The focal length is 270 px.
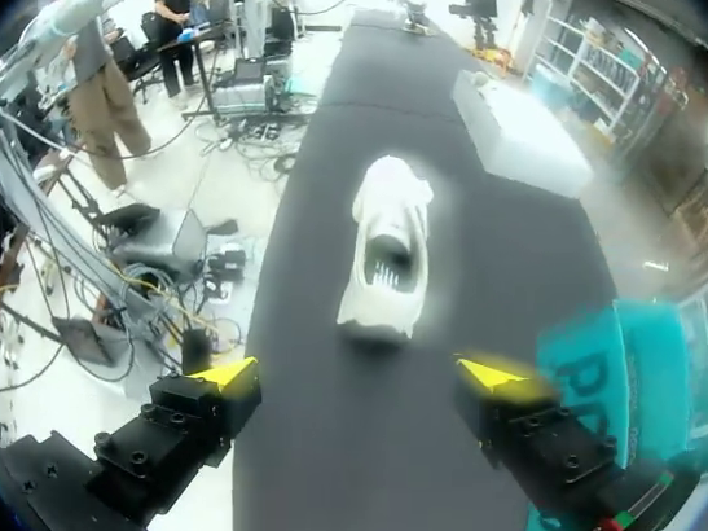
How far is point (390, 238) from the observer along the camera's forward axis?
0.336 meters

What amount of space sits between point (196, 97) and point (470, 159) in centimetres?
268.5

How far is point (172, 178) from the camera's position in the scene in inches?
57.64

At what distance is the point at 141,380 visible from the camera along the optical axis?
652 mm

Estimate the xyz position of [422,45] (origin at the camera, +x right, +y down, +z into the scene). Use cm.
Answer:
(33.2, -108.7, 100.0)

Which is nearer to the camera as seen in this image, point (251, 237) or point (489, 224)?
point (489, 224)

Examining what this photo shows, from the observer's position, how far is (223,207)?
1349 millimetres

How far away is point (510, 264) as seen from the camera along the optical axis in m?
0.399

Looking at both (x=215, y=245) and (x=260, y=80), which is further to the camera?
(x=260, y=80)

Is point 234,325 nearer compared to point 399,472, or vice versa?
point 399,472

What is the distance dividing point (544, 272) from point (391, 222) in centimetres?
31.5

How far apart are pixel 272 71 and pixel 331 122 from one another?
1945 mm

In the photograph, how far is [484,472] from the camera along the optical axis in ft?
0.799

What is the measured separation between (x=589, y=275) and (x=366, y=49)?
1102 mm

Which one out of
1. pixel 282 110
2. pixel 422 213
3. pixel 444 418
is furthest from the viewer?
pixel 282 110

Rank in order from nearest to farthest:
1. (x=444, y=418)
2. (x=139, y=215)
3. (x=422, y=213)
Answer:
(x=444, y=418)
(x=422, y=213)
(x=139, y=215)

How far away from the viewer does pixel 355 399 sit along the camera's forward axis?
0.948 feet

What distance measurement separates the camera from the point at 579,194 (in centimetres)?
51.4

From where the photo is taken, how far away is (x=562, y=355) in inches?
10.61

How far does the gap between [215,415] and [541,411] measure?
0.104 metres

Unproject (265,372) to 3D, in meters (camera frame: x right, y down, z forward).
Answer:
(-0.105, 0.126, 0.295)

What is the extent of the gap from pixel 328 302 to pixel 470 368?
10.32 inches

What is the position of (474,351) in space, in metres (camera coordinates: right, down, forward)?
(0.159, 0.114, 0.325)
